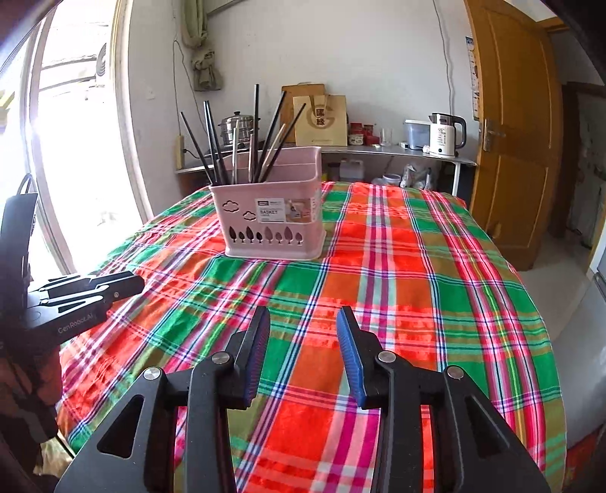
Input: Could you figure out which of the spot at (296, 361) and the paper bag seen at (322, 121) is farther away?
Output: paper bag seen at (322, 121)
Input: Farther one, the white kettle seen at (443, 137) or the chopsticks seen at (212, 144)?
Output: white kettle
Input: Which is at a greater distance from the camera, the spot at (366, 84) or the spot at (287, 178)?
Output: spot at (366, 84)
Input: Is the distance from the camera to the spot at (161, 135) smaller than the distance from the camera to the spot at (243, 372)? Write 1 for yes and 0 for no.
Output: 0
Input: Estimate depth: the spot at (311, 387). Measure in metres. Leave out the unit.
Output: 0.166
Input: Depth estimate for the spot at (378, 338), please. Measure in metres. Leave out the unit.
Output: 0.200
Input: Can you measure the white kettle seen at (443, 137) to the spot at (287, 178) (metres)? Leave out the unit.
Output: 1.068
